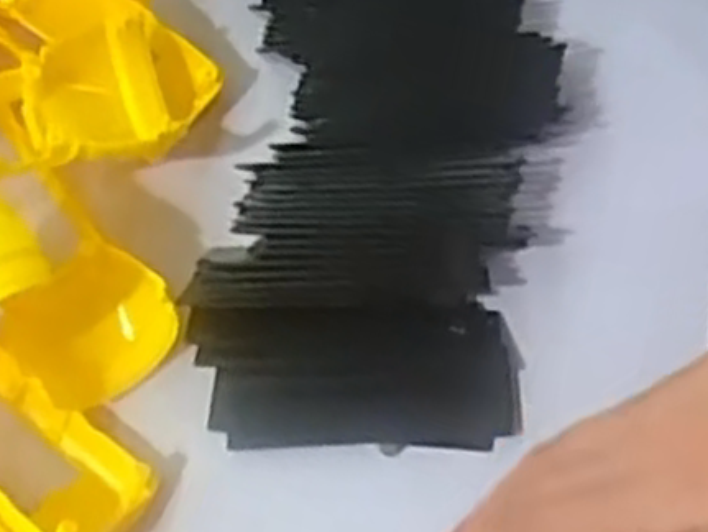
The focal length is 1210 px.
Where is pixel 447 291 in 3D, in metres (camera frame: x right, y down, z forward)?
(0.031, 0.008, 0.393)

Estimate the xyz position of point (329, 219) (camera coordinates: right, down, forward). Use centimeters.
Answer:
(-0.8, -1.5, 39.7)

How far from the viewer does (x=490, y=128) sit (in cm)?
40.1

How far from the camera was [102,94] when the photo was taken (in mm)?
412

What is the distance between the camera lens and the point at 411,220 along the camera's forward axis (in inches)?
15.53

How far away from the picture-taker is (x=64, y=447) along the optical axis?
399 mm

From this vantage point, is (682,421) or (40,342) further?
(40,342)

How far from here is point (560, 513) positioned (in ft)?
0.862

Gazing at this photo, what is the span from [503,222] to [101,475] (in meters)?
0.152

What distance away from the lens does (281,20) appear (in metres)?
0.424

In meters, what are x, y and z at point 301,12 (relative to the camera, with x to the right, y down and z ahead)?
(-0.018, -0.090, 0.422)

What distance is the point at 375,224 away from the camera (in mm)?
395

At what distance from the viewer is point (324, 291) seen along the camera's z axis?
393 mm

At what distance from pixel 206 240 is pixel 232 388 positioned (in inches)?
2.26

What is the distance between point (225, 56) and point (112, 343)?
119mm

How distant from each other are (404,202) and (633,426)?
0.143 meters

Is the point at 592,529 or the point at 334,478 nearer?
the point at 592,529

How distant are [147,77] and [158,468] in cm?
13.1

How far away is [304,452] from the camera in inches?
15.58

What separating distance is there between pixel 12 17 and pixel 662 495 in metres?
0.290

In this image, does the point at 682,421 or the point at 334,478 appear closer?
the point at 682,421
